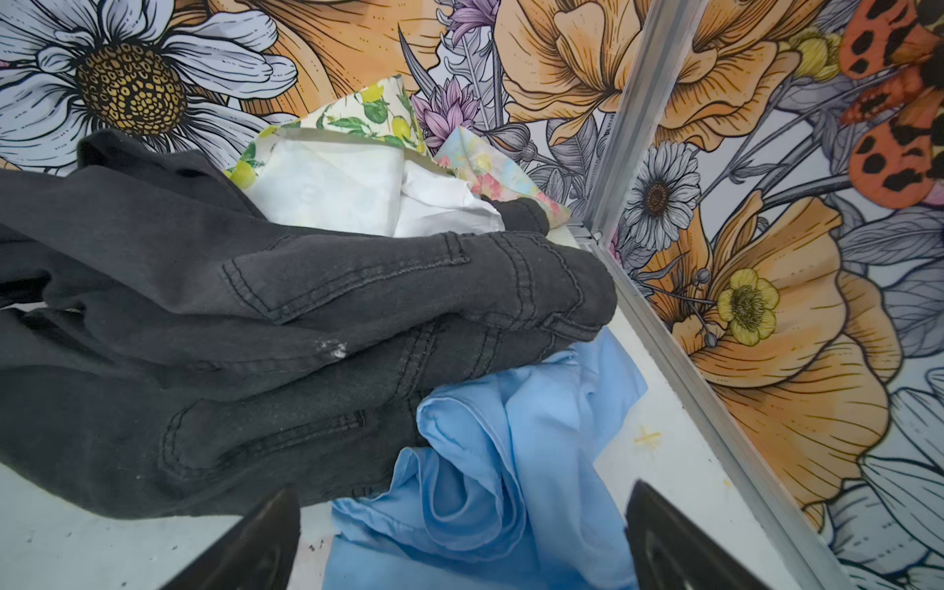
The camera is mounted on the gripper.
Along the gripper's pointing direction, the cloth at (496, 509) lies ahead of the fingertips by 4.3 cm.
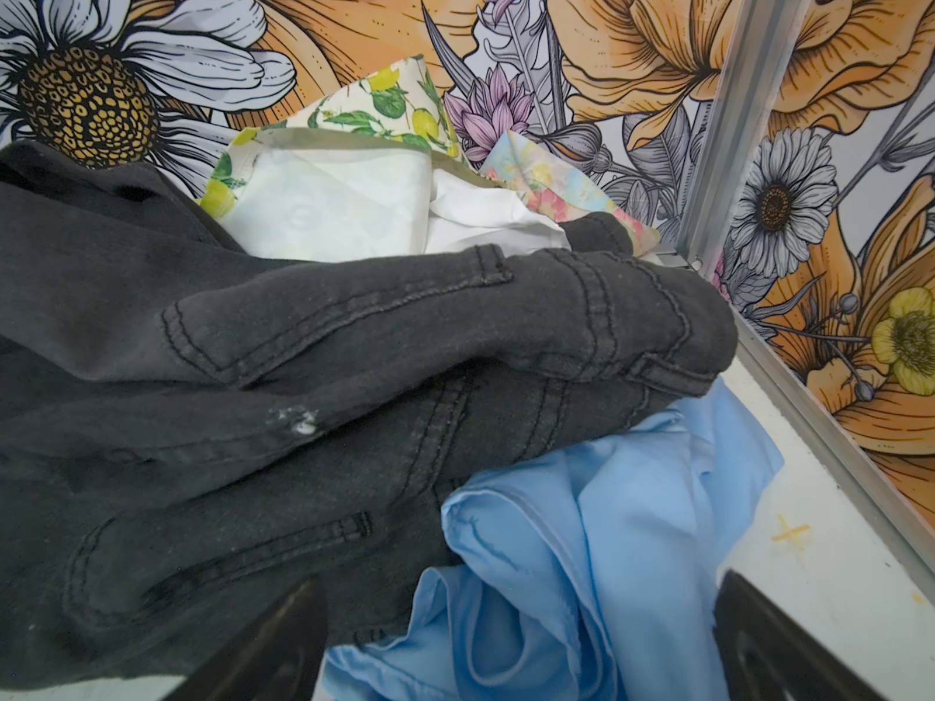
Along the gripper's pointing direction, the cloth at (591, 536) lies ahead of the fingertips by 2.6 cm.
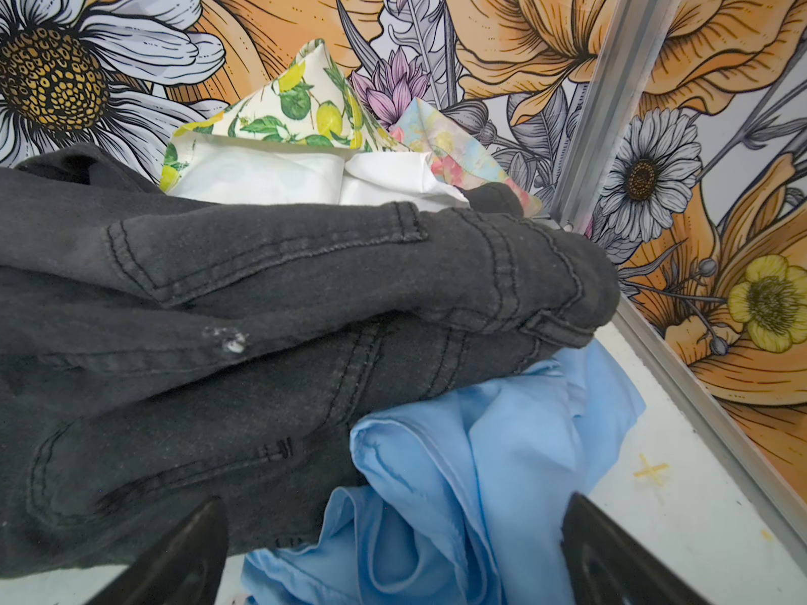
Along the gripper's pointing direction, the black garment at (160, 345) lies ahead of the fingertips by 3.4 cm.
